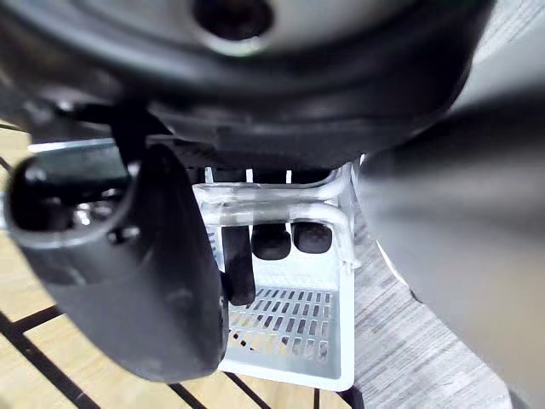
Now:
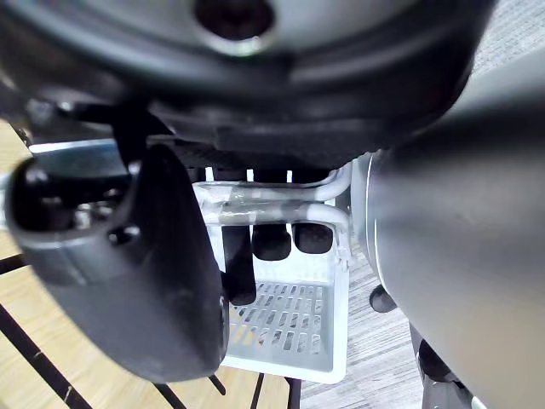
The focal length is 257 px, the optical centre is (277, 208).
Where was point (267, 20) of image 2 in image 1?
on the gripper
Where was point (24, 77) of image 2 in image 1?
on the gripper
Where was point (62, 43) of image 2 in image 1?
on the gripper
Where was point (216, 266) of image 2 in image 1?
on the gripper
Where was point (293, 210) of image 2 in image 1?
moved
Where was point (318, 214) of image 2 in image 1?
moved
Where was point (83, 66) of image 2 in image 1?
on the gripper
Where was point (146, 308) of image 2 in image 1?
on the gripper
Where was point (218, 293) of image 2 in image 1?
on the gripper
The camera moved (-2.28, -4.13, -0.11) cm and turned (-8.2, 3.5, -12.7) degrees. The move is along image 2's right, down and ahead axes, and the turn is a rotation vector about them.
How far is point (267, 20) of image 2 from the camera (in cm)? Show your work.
Match in image 1: it moves with the camera, so can't triangulate
Estimated depth ≈ 4.1 cm
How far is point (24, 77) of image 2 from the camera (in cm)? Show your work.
Match in image 1: it moves with the camera, so can't triangulate
Estimated depth ≈ 4.3 cm
